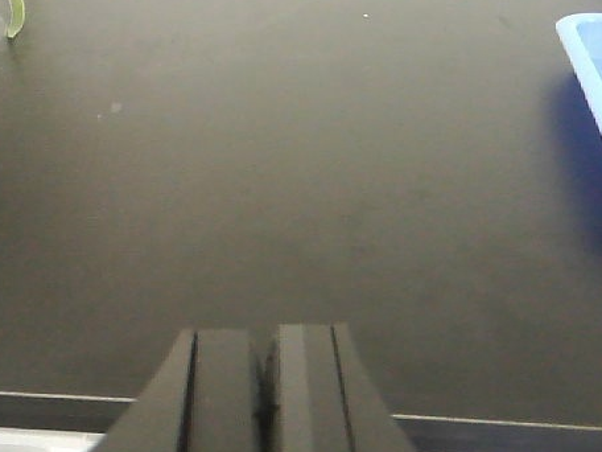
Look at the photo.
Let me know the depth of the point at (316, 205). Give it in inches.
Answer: 14.2
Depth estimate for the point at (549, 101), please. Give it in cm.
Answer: 45.7
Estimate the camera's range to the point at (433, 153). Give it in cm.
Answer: 40.4
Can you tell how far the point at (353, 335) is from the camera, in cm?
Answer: 28.5
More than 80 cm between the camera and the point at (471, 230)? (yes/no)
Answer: no
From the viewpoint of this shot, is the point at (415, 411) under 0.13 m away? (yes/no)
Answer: no
